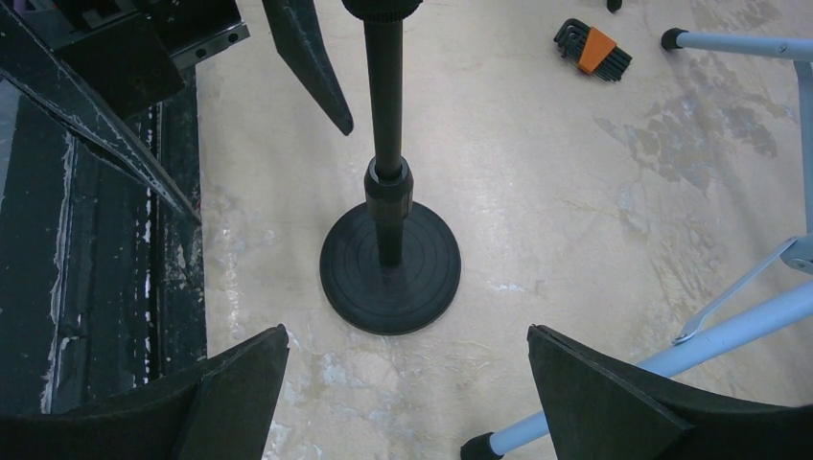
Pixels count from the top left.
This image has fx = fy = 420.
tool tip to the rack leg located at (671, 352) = 15 cm
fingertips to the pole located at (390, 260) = 15 cm
